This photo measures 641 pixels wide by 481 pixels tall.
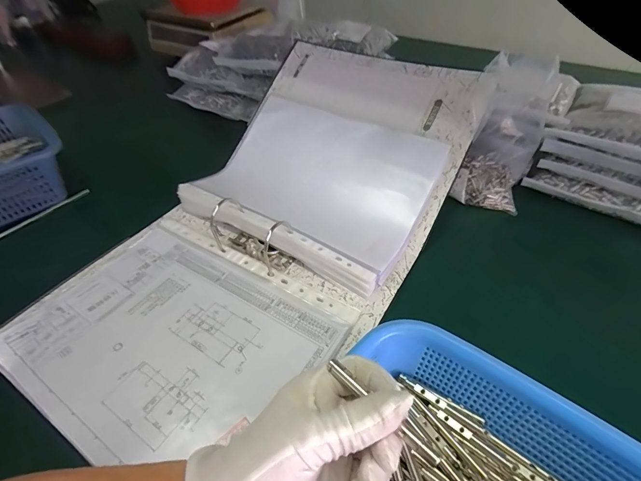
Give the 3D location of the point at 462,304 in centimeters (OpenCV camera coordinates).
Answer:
(21.9, 9.9, 52.6)

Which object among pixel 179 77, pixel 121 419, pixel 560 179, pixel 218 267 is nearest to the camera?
pixel 121 419

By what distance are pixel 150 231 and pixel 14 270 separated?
0.667 ft

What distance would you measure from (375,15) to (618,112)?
1390 millimetres

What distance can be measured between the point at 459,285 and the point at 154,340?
42.4 cm

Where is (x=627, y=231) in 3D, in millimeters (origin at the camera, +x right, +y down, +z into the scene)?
(409, -13, 454)

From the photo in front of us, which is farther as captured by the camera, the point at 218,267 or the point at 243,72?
the point at 243,72

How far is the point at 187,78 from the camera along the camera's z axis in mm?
672

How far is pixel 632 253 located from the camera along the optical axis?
0.443 m

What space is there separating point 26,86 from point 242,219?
76.3cm

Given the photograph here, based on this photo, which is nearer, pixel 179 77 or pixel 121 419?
pixel 121 419

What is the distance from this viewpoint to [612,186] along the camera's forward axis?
439 millimetres

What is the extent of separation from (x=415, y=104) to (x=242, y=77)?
36.0cm

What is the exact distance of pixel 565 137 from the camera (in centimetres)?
43.2

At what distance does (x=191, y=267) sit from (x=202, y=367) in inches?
5.20

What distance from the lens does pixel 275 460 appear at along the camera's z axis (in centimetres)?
16.0

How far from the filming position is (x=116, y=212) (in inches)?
22.52

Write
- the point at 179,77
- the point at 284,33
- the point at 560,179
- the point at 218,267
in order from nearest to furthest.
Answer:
the point at 218,267 → the point at 560,179 → the point at 284,33 → the point at 179,77

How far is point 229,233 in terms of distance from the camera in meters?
0.465

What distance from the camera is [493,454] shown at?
263 millimetres

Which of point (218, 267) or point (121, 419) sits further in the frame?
point (218, 267)

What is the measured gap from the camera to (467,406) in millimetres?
286

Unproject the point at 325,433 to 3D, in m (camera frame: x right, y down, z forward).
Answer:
(0.002, 0.094, 0.165)
